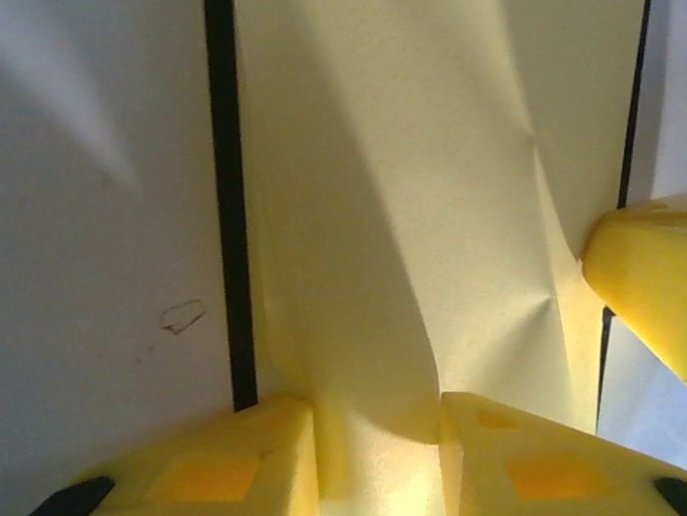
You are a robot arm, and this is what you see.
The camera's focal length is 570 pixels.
What two moves in the plane at right angles to the fingers would put the TCP in line with the yellow paper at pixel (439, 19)? Answer: right: 0.9 cm / up: 6.0 cm
How much does the wrist need to advance for the fingertips to be even with the yellow paper? Answer: 2.8 cm
